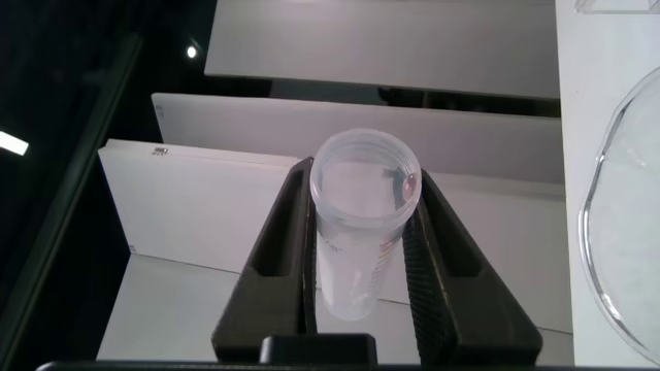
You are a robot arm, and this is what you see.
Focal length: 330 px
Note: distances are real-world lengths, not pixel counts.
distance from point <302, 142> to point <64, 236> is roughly 1970mm
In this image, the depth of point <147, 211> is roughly 1107mm.
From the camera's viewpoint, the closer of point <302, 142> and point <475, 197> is point <475, 197>.
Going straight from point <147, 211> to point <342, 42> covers 1042mm.
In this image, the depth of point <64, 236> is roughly 2144mm.
